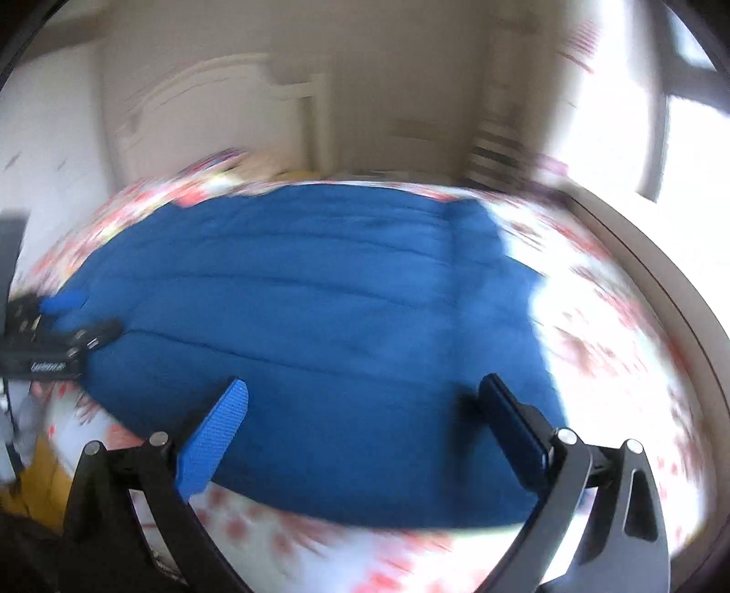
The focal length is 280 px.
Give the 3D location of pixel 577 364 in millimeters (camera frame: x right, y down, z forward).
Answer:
(175, 53, 179)

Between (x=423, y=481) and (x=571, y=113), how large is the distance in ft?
1.961

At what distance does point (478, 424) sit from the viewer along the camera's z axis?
113 mm

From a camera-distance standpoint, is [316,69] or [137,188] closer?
[137,188]

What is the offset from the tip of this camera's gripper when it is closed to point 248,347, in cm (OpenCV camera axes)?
(-6.3, -1.1, 1.0)

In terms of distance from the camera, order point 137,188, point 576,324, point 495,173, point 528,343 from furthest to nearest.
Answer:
1. point 495,173
2. point 137,188
3. point 576,324
4. point 528,343

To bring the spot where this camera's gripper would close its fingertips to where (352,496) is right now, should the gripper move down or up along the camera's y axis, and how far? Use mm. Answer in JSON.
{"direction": "down", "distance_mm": 42}

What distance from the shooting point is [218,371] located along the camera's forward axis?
5.02 inches

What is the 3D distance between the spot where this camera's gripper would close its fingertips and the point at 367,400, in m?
0.011

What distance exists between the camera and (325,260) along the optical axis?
0.195 meters

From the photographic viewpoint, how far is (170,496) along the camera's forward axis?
4.1cm

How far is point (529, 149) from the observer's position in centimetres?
58.8

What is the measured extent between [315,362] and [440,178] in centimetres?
113.9

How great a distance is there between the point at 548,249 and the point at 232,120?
141.9 centimetres

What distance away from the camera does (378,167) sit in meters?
1.155

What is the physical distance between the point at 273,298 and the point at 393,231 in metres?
0.111

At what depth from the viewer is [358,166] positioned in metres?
1.162

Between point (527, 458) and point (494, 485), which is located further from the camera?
point (494, 485)

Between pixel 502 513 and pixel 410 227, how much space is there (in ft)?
0.691

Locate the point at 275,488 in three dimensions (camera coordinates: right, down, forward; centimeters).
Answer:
(-3.7, 7.9, 9.5)

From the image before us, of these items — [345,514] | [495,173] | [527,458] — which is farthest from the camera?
[495,173]

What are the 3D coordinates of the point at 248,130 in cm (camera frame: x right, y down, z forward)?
(-55.9, -81.8, 109.4)

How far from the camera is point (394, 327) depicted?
15.3 cm

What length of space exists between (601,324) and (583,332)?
36 millimetres

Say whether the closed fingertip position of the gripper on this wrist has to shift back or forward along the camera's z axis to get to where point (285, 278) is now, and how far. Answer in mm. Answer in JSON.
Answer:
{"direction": "forward", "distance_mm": 53}

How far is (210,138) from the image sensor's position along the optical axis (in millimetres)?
1132

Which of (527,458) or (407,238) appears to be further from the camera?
(407,238)
